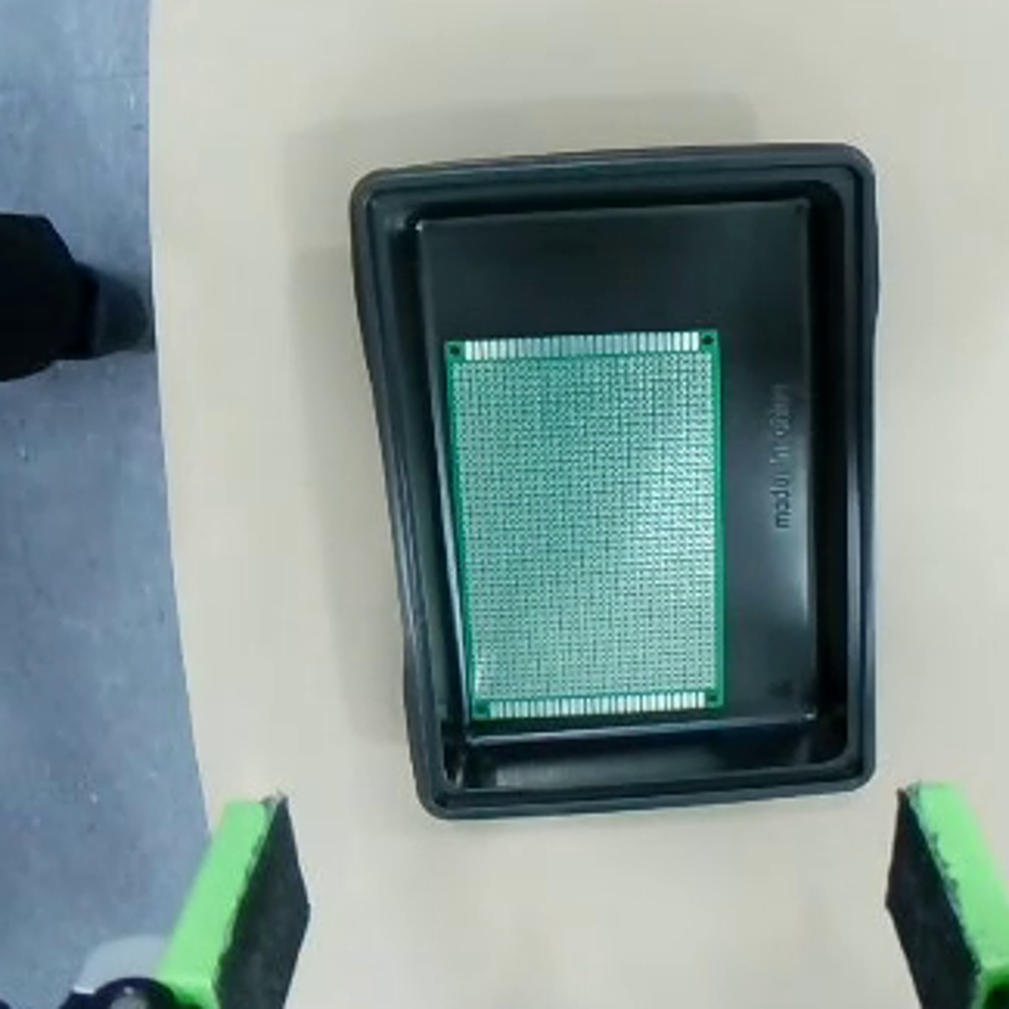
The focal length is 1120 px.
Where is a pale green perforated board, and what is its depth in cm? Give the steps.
Position in the image: (585, 439)
Edge pixels: (582, 336), (597, 714)
Span in pixels = sqrt((597 - 582)**2 + (714 - 336)**2) = 378 px
Actual span ~ 11.8 cm
Distance from the camera = focal length * actual span / span in pixels = 1120 * 11.8 / 378 = 35.0 cm
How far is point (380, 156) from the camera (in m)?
0.308
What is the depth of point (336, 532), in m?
0.332
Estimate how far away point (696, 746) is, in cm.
33.9
